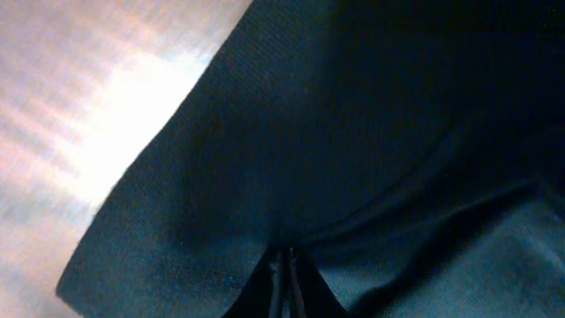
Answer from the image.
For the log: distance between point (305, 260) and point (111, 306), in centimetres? 7.6 centimetres
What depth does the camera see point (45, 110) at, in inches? 3.1 inches
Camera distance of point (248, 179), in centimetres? 9.0 centimetres
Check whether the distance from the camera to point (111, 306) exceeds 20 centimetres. no
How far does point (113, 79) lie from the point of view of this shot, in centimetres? 7.7 centimetres
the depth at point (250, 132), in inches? 3.4 inches
